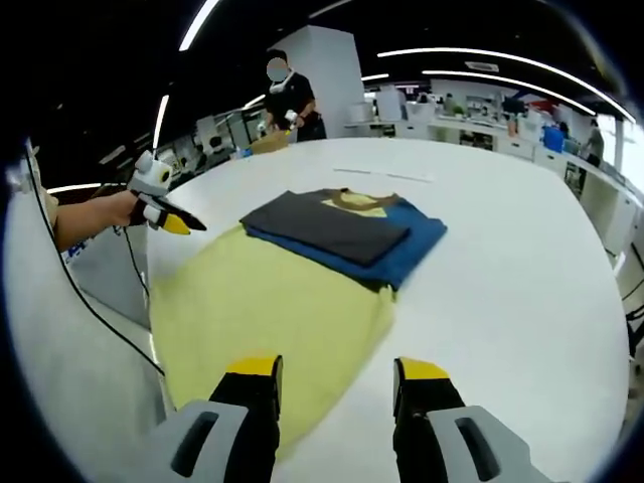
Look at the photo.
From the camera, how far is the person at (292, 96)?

136.5 centimeters.

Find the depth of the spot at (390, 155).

64.5 centimeters.

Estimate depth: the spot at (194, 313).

23.3 centimeters.

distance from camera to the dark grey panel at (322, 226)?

31.7 centimeters.

